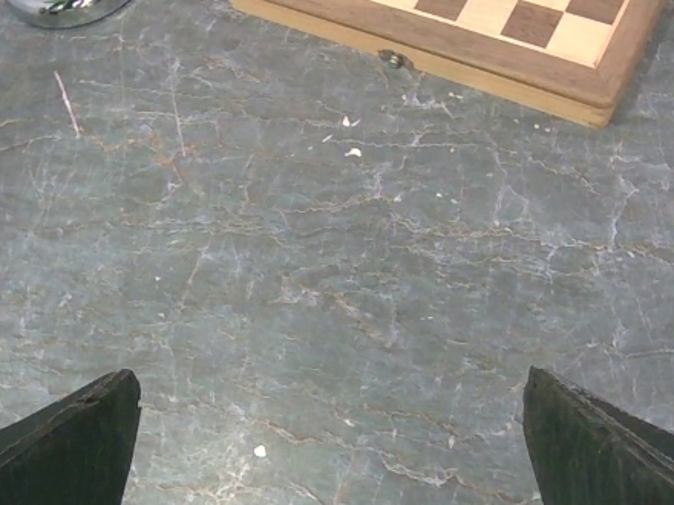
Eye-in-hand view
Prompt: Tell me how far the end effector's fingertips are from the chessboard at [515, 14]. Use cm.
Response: 36.2

